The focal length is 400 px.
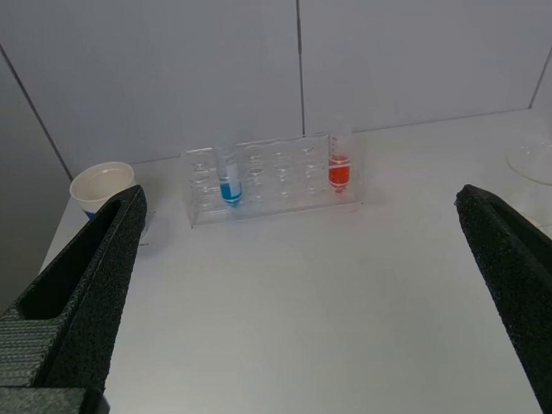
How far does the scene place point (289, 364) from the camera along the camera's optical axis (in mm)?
385

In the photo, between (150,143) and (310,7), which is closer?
(310,7)

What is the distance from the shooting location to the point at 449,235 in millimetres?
485

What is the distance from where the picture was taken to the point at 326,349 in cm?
39.3

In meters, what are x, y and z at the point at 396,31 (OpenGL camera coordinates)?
(0.175, 0.256, -0.580)

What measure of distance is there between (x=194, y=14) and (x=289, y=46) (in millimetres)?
140

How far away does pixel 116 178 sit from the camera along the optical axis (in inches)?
19.60

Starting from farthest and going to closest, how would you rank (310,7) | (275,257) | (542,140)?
(542,140) > (310,7) > (275,257)

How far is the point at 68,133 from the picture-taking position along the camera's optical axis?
64.6cm

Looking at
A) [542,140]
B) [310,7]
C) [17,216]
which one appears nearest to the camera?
[310,7]

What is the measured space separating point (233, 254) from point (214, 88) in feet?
0.90

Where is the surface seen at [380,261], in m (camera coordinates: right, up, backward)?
(0.121, -0.064, -0.466)

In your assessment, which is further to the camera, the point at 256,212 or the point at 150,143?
the point at 150,143

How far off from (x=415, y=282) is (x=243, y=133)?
37.7 cm

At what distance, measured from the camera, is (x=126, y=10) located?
20.65 inches

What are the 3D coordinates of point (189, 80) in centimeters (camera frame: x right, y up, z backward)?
(-13.2, 19.2, -60.3)

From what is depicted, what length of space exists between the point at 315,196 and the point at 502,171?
0.875 feet

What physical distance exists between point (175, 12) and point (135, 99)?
5.96 inches

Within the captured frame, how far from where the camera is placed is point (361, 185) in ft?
1.86

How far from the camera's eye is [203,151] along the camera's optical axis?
2.221 feet

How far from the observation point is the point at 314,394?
1.186ft

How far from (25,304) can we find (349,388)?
1.124ft

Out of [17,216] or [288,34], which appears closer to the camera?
[288,34]
